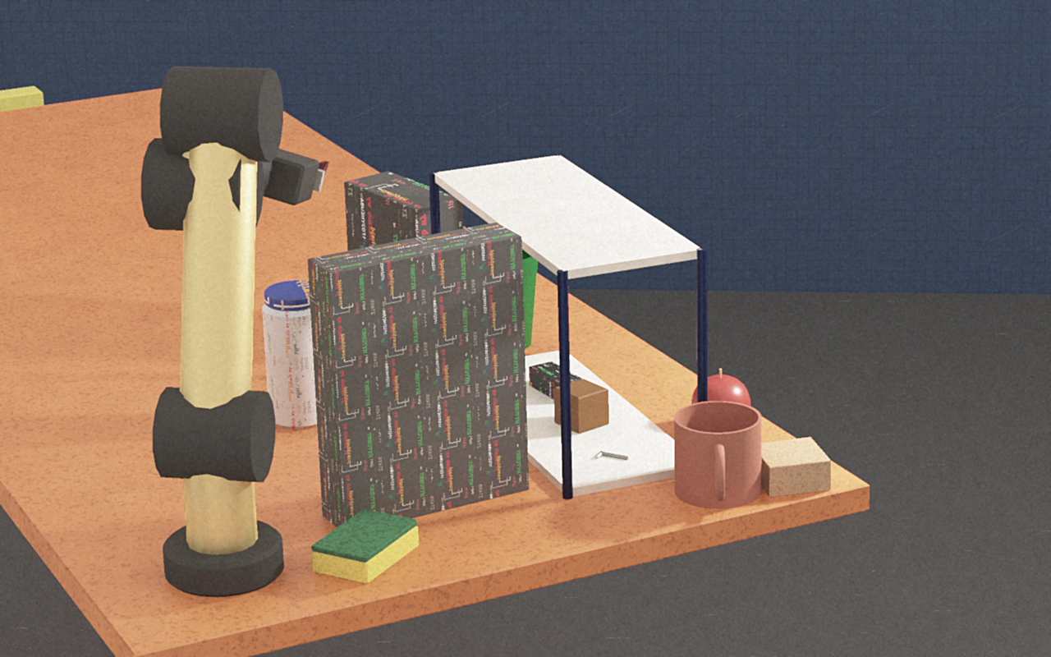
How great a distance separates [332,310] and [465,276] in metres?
0.15

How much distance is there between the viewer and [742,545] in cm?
478.6

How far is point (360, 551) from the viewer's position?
8.319 feet

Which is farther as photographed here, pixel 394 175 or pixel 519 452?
pixel 394 175

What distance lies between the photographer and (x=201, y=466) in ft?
8.15

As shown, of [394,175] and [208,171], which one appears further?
[394,175]

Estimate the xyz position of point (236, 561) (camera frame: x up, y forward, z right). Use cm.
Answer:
(-22.0, 250.8, -27.4)

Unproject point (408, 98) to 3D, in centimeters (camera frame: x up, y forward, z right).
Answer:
(51.9, 600.3, -26.5)

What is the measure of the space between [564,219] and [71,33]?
3.47 metres

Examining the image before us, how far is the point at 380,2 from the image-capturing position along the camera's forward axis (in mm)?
5932

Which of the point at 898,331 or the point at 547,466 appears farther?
the point at 898,331

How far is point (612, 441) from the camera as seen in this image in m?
2.83

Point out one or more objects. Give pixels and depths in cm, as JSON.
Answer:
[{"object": "box", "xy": [420, 373], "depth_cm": 262.9}, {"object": "sponge", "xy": [364, 546], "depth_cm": 254.6}]

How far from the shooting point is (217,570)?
2502mm

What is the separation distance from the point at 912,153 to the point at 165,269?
2839mm

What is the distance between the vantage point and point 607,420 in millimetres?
2866

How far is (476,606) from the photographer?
15.035 feet

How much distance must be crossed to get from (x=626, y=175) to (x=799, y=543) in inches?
57.06
